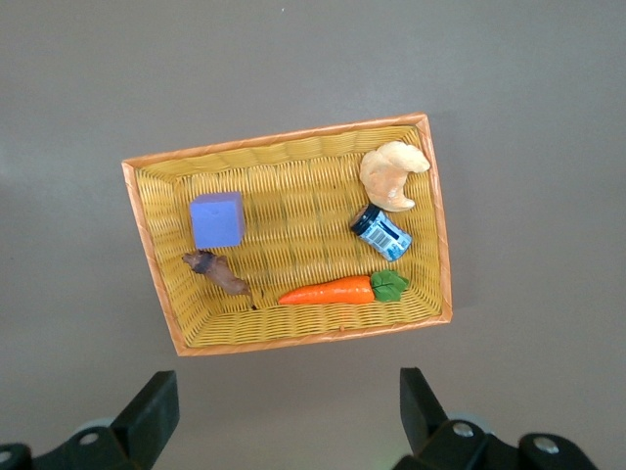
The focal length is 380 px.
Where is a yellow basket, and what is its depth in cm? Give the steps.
Pixel: (148, 210)
Edge pixels: (148, 261), (444, 216)
Size in the image = sqrt((444 - 148)^2 + (261 - 216)^2) = 299 px
Physical size: about 39.5 cm
Depth = focal length * physical size / size in the image = 380 * 39.5 / 299 = 50.2 cm
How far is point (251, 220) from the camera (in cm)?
55.3
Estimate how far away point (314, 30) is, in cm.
50.5
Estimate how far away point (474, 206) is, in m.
0.550
